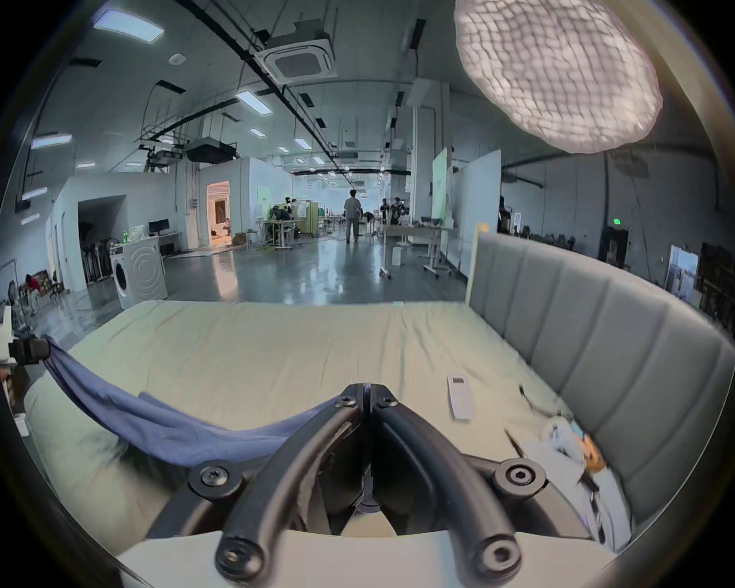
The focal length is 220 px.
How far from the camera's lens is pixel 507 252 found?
2.071 ft

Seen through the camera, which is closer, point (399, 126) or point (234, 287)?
point (234, 287)

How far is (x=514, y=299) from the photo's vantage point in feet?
1.959

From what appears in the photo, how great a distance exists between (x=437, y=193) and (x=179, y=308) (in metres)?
4.123

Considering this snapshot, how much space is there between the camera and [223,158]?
5.154 meters

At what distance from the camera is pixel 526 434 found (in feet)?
1.035

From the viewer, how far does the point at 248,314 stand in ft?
2.747

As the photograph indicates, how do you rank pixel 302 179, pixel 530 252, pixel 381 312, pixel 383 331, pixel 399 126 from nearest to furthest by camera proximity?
pixel 530 252, pixel 383 331, pixel 381 312, pixel 399 126, pixel 302 179

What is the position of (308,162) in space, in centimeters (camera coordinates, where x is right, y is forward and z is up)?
(-200.1, 632.2, 444.0)

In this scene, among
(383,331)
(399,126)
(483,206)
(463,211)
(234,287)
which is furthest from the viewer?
(399,126)

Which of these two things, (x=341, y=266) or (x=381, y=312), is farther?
(x=341, y=266)

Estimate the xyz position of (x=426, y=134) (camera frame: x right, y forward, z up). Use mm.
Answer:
(1527, 4537, 4142)

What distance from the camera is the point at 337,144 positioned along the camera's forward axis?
6263 mm

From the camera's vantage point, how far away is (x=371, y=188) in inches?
255.89

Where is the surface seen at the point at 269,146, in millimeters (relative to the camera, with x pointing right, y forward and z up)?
(-3299, 5745, 4982)

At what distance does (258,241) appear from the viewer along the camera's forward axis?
6.006 m

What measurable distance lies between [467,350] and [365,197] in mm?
6839

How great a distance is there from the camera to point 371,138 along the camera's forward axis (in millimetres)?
6140

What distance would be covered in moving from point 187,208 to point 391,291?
729.1cm

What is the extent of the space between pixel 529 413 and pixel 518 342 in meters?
0.261

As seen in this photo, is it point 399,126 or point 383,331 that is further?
point 399,126

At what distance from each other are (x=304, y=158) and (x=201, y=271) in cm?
507.3

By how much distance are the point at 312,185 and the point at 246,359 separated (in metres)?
7.172
